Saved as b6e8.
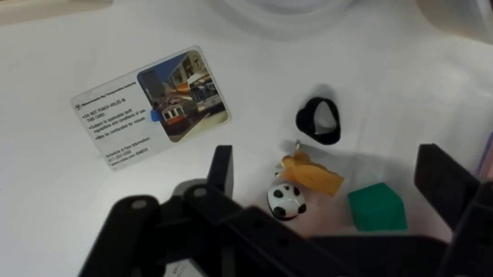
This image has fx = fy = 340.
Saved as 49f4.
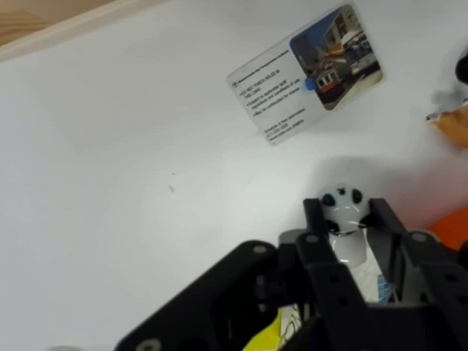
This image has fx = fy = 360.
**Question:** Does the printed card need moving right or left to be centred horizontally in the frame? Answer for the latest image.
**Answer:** left

